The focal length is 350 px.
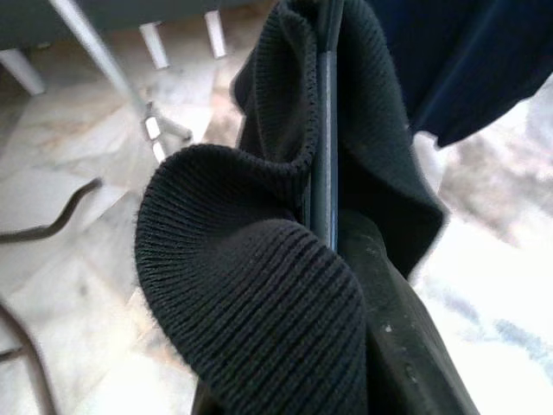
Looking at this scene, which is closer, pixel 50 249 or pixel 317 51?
pixel 317 51

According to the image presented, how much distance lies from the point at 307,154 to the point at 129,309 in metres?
0.79

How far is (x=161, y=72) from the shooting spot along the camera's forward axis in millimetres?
1116

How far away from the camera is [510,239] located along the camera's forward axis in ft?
2.67

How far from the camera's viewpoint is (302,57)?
0.286 ft

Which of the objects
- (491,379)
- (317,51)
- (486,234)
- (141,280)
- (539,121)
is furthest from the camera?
(539,121)

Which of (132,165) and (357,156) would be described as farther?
(132,165)

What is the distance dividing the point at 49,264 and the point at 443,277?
0.89 metres

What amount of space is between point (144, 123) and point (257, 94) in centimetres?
58.4

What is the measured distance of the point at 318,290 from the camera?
54mm

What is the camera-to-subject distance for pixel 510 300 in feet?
2.46

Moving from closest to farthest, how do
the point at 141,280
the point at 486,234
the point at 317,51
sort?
the point at 141,280 < the point at 317,51 < the point at 486,234

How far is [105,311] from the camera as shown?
2.459 feet

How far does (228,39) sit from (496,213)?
0.96 metres

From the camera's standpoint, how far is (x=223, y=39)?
1.10m

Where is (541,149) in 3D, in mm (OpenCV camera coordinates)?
(686, -152, 931)

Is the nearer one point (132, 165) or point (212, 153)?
point (212, 153)

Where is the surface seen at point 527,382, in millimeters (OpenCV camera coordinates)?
(469, 337, 676)

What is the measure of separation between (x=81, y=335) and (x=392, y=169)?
820mm

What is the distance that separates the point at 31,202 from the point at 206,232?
102.3cm

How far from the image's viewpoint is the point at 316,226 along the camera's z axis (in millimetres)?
70

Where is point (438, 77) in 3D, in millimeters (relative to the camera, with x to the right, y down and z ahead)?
(280, -231, 628)

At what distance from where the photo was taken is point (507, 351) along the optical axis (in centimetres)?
70.1
